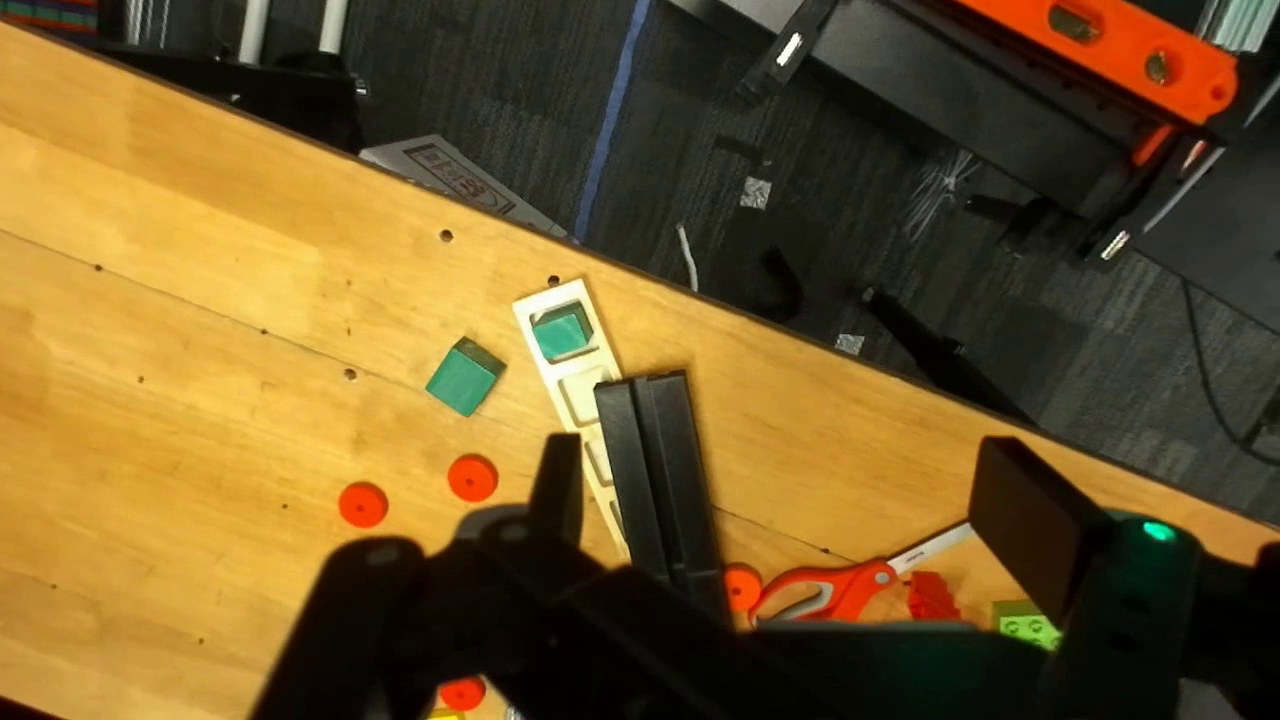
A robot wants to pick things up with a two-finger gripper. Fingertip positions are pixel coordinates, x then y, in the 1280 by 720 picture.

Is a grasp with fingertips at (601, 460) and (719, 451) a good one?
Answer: Yes

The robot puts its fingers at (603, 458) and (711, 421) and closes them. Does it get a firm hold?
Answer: Yes

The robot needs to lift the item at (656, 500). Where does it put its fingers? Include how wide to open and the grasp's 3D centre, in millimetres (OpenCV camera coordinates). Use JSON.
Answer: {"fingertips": [[600, 458], [713, 422]], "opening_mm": 90, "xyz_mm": [9, 57, 540]}

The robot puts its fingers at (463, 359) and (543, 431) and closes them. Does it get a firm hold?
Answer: No

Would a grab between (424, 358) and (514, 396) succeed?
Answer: Yes

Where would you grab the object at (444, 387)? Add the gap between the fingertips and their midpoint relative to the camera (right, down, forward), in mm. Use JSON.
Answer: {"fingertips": [[436, 349], [504, 397]], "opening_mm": 60, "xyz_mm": [-127, 7, 539]}

